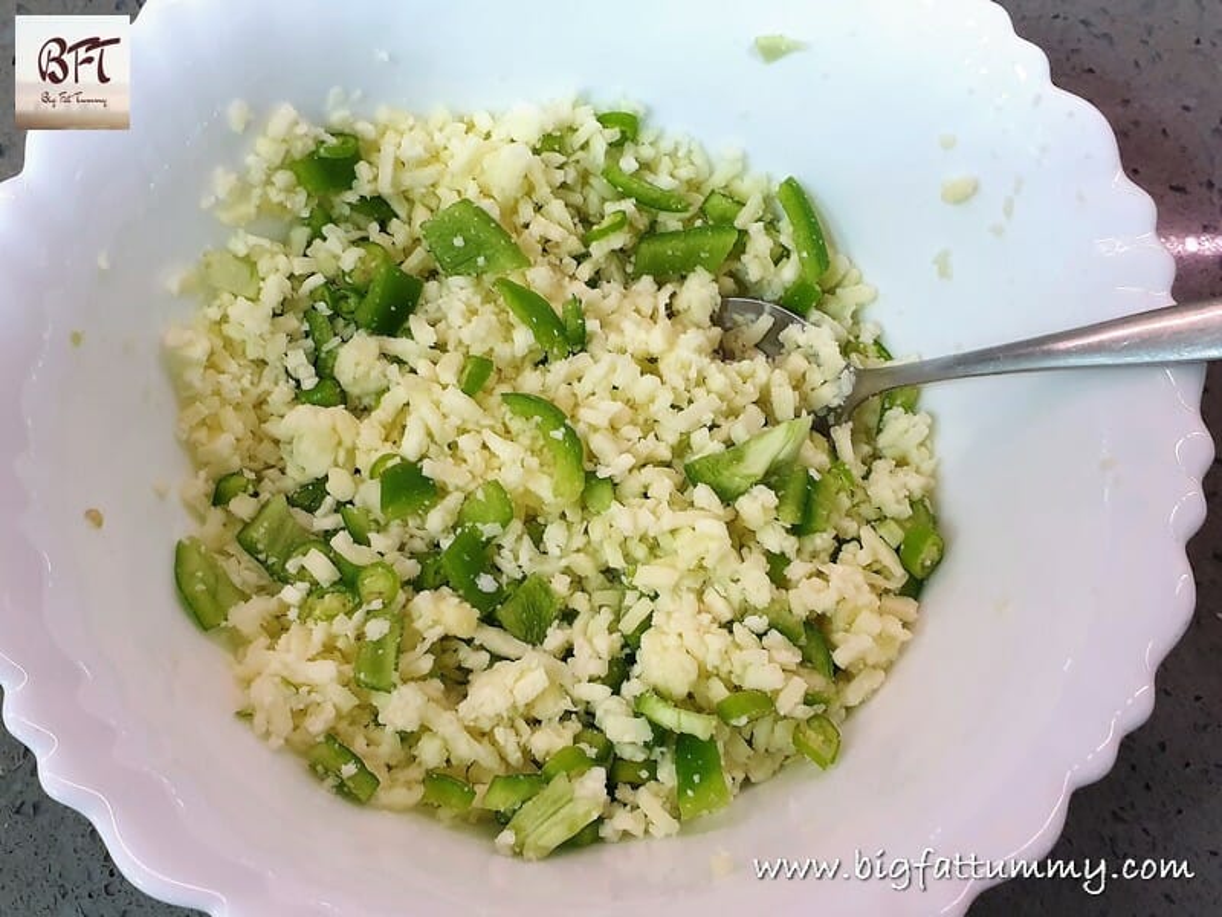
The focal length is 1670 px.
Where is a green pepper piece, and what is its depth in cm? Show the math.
Location: (749, 459)
Opposite edges: (692, 483), (810, 430)
Size in pixels = √((810 - 692)² + (483 - 430)²) = 129 px
True size ≈ 2.2 cm
Depth = focal length × true size / size in pixels = 1670 × 2.2 / 129 = 28.5 cm
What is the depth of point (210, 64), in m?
0.278
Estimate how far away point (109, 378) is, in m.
0.270
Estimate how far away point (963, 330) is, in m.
0.298
